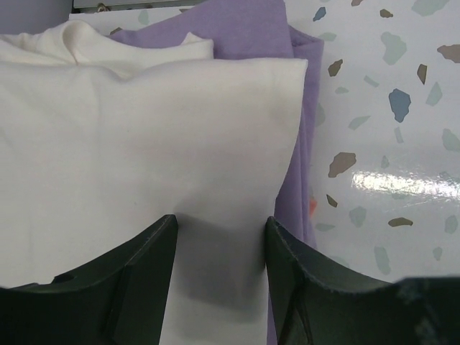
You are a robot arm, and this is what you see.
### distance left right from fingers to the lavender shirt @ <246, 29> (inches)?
0.6 inches to the right

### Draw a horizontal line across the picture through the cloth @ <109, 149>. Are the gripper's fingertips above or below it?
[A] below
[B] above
[A] below

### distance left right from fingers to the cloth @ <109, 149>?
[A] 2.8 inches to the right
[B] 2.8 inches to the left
[B] 2.8 inches to the left

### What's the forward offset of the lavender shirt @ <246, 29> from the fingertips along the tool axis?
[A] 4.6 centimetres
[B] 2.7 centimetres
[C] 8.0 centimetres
[C] 8.0 centimetres

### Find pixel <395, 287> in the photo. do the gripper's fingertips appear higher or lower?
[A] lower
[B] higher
[B] higher

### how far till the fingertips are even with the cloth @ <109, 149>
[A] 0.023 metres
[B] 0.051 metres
[B] 0.051 metres

